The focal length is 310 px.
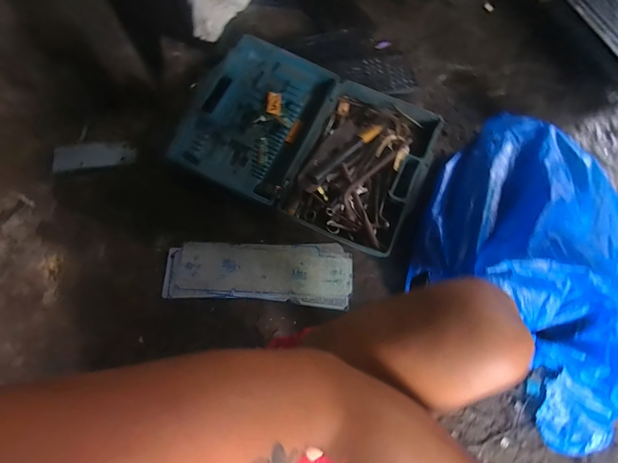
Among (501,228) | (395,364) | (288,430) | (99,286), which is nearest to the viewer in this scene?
(288,430)

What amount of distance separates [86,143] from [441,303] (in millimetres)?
997

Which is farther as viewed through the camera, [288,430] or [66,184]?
[66,184]

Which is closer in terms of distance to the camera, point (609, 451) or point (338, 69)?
point (609, 451)

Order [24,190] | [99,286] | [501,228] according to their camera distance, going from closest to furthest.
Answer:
1. [501,228]
2. [99,286]
3. [24,190]

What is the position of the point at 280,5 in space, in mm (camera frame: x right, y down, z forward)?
(-92, -739, 1016)

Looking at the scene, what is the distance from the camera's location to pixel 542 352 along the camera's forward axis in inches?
22.57

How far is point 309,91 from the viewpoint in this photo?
85.1 centimetres

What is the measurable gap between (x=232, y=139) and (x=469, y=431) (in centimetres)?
86.6

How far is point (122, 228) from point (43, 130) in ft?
1.158

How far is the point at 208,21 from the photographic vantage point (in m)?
0.751

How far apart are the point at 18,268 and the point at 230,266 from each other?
1.734ft

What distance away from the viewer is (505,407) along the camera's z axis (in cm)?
66.8

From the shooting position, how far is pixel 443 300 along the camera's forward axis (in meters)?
0.295

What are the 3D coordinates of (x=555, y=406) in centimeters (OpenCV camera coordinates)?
(49.1, 34.8, 62.2)

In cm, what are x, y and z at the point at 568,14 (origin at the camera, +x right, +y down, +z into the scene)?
(71.3, -59.7, 85.5)

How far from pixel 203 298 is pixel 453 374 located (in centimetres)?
61.4

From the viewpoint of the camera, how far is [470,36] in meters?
0.997

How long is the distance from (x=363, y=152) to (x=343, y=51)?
37.8 centimetres

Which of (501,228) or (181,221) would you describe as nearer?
(501,228)

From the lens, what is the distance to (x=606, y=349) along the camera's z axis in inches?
22.50

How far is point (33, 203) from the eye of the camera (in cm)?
81.6

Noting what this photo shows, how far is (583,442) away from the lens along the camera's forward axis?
0.610m
